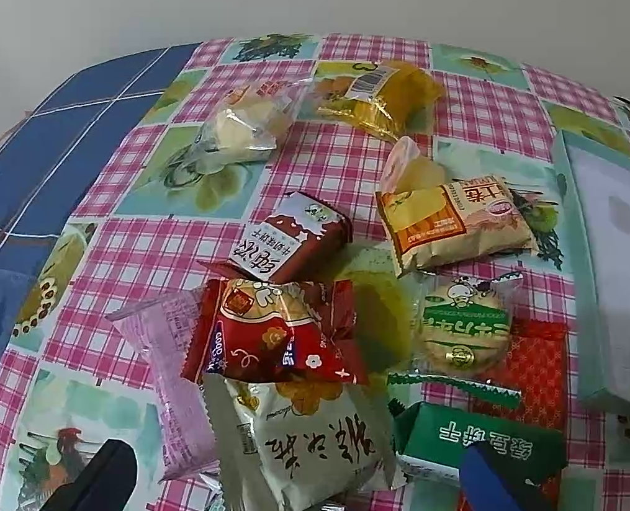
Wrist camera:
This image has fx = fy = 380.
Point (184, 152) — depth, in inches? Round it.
It's about 12 in away.
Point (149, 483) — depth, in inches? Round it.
It's about 6 in away.
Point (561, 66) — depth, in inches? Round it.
It's about 15 in away.
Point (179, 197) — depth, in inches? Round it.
It's about 11 in away.
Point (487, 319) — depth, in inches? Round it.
It's about 7 in away.
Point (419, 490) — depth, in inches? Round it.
It's about 6 in away.
